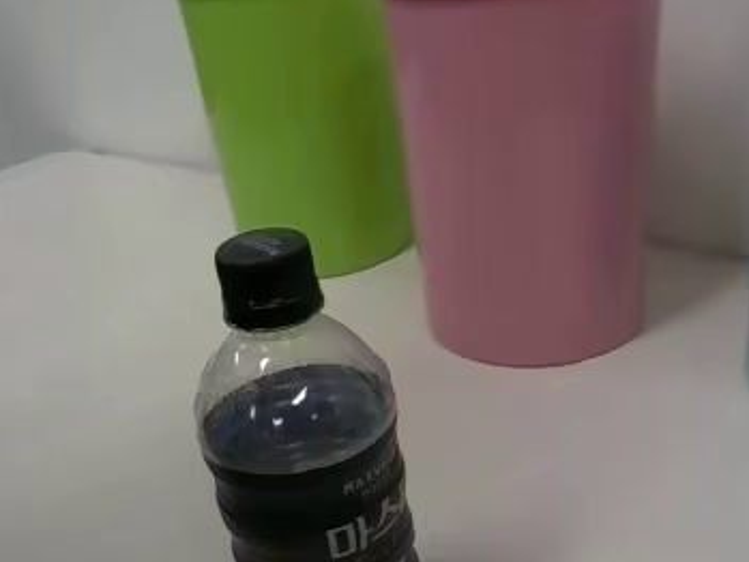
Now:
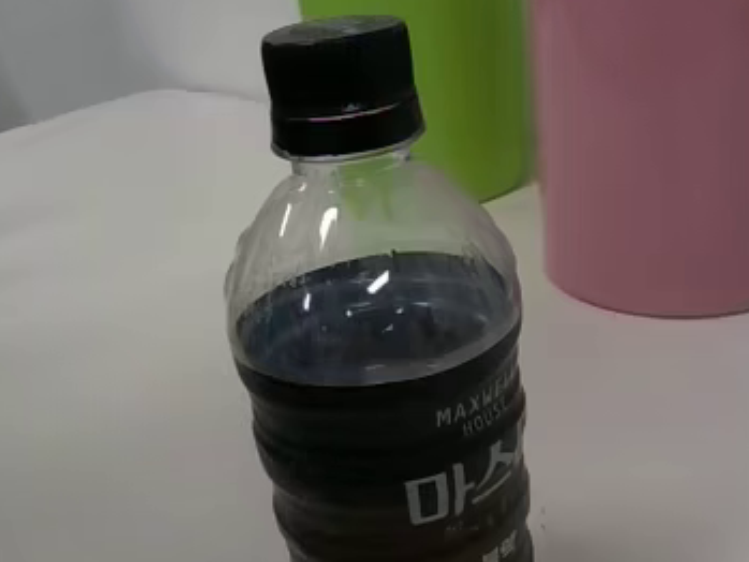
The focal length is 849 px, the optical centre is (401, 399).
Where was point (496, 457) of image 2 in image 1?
[386, 509]
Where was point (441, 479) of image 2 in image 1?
[349, 527]
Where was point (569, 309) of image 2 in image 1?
[449, 364]
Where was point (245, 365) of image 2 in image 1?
[212, 461]
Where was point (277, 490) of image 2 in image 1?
[235, 539]
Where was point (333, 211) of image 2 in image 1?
[267, 358]
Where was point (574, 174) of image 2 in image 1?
[444, 257]
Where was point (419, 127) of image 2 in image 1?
[320, 303]
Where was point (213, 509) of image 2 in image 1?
[172, 552]
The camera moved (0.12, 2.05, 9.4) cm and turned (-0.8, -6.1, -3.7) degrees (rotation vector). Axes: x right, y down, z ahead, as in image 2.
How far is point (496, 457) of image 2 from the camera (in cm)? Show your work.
In image 1: (386, 509)
Lens distortion: small
Corrected for the turn = (386, 509) rotated by (0.8, 6.1, 3.7) degrees = (470, 499)
Disparity in y = 499 - 457 = 42 px
Pixels from centre = 499 - 399 = 100 px
Depth = (focal length * move down - pixels from centre * move ahead) / disparity = (849 * 2.05 - 100 * 9.4) / 42 = (1740.45 - 940) / 42 = 800.45 / 42 = 19.1 cm
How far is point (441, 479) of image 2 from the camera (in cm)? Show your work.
In image 1: (349, 527)
Lens distortion: small
Corrected for the turn = (349, 527) rotated by (0.8, 6.1, 3.7) degrees = (432, 514)
Disparity in y = 514 - 479 = 35 px
Pixels from centre = 514 - 399 = 115 px
Depth = (focal length * move down - pixels from centre * move ahead) / disparity = (849 * 2.05 - 115 * 9.4) / 35 = (1740.45 - 1081) / 35 = 659.45 / 35 = 18.8 cm
